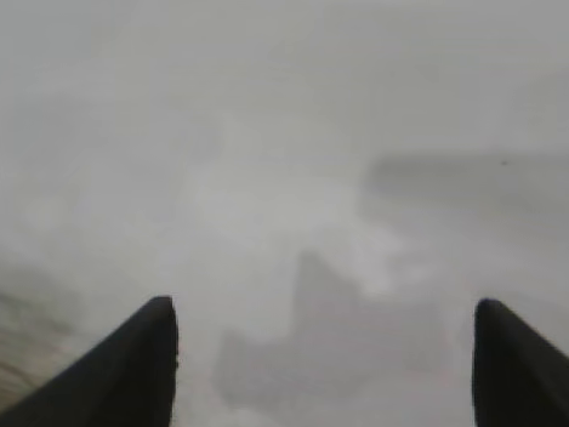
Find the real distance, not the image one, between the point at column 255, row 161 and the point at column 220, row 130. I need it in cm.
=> 2.1 cm.
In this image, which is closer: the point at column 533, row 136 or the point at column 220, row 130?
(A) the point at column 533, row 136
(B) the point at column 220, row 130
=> (A)
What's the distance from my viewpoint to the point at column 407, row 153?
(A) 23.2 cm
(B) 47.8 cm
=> (A)
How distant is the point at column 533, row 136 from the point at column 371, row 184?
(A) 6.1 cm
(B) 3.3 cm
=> (A)
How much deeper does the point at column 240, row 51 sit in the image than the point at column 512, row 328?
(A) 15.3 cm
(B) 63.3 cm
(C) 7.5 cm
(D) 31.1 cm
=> (A)
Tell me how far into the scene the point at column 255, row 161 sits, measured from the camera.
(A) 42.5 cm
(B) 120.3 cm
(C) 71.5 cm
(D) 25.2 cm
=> (D)
